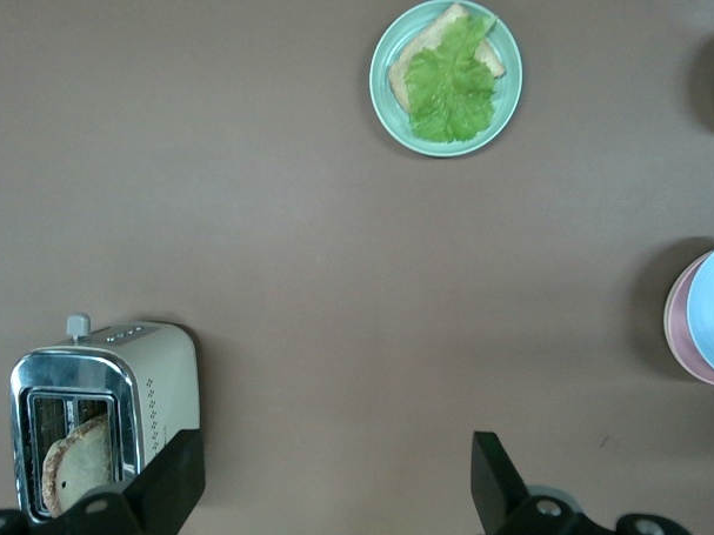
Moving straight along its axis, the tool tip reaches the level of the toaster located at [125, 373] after 12.9 in.
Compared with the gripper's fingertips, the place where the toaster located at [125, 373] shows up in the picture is higher.
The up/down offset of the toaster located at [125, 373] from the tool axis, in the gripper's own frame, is 2.4 in down.
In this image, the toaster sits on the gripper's left.
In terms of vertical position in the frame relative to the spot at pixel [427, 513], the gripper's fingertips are further up.
